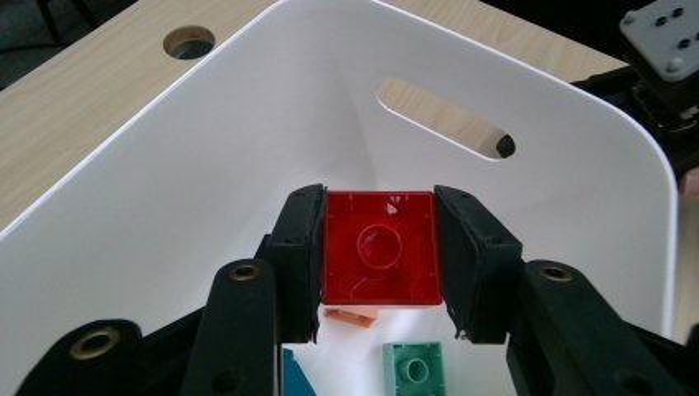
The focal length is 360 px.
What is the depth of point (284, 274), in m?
0.077
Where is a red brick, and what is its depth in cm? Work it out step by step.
Position in the image: (379, 248)
Edges: (382, 192), (382, 304)
Size in the image = 304 - 192 = 112 px
True size ≈ 3.5 cm
Distance from the camera = focal length · true size / size in the image = 360 · 3.5 / 112 = 11.2 cm
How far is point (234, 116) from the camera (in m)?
0.176
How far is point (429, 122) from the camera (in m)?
0.330
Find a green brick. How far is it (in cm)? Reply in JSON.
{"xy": [416, 368], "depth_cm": 21.3}
